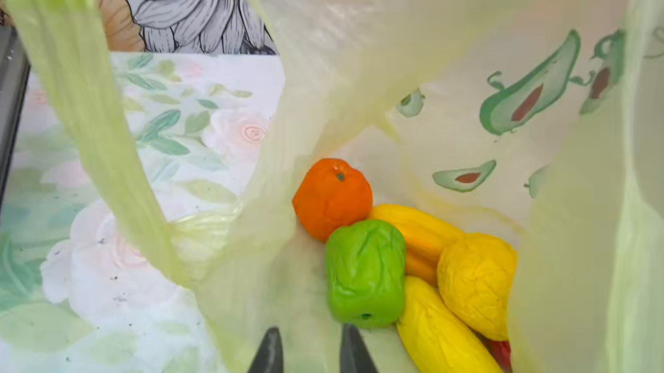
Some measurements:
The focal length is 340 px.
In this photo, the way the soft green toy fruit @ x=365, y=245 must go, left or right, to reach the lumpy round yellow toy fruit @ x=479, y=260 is right.
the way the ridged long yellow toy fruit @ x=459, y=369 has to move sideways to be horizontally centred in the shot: left.
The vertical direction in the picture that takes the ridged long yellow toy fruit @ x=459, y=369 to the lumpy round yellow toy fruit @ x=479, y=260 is up.
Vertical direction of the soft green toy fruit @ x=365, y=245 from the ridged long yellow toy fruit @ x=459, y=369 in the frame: up
